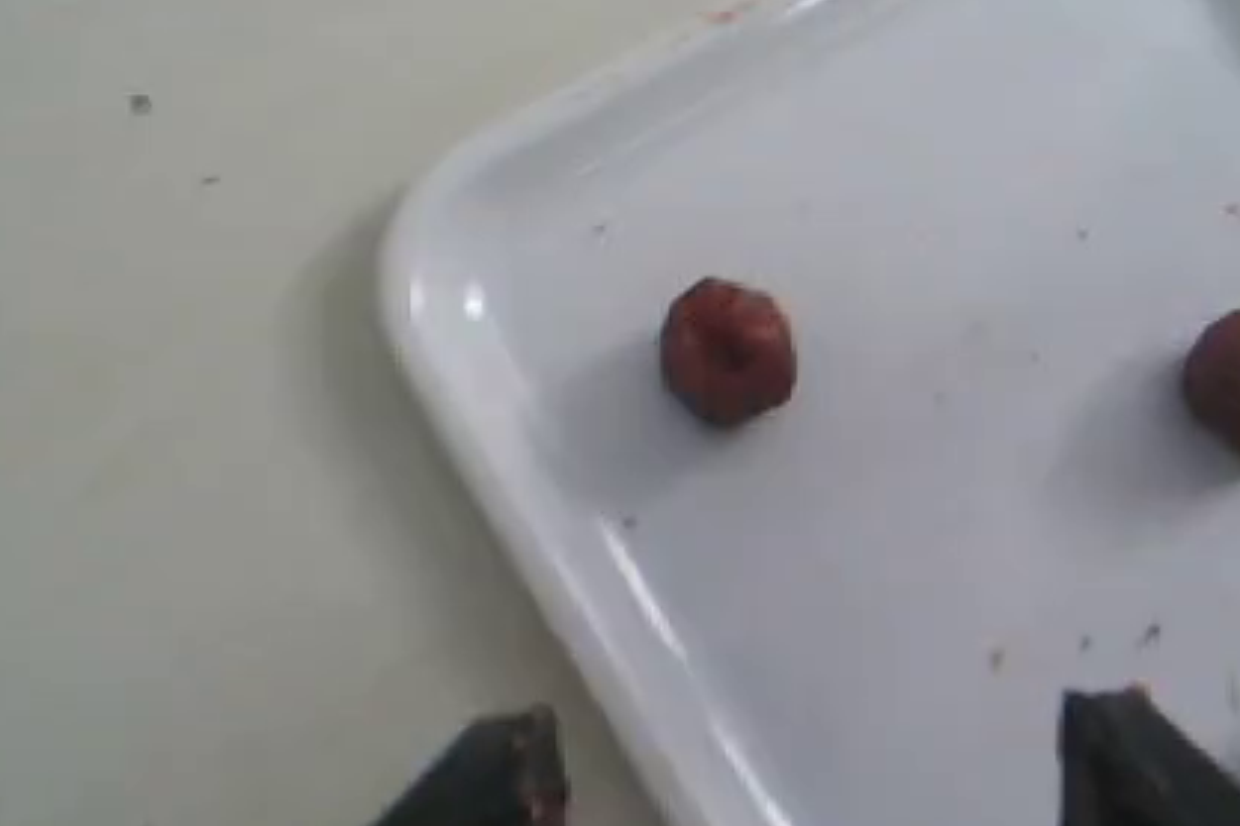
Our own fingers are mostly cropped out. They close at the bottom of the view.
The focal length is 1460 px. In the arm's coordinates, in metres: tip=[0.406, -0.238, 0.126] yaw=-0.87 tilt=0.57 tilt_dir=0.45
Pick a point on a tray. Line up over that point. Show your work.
Tray: pixel (1051, 123)
Where the gripper would land: (667, 751)
Error right in the picture ≈ 0.077 m
Error up in the picture ≈ 0.125 m
Picture right, in the arm's axes = (cos(yaw), sin(yaw)) = (cos(-0.87), sin(-0.87)) = (0.645, -0.764)
Picture up, in the arm's axes = (-sin(yaw), cos(yaw)) = (0.764, 0.645)
Move = error right · picture right + error up · picture up = 0.077 · (0.645, -0.764) + 0.125 · (0.764, 0.645) = (0.145, 0.022) m
Goal = tip + move = (0.406, -0.238) + (0.145, 0.022) = (0.551, -0.216) m
Distance to move = √(0.145² + 0.022²) = 0.147 m
Already lined up (within 0.02 m)? 0.147 ≥ 0.02, so no
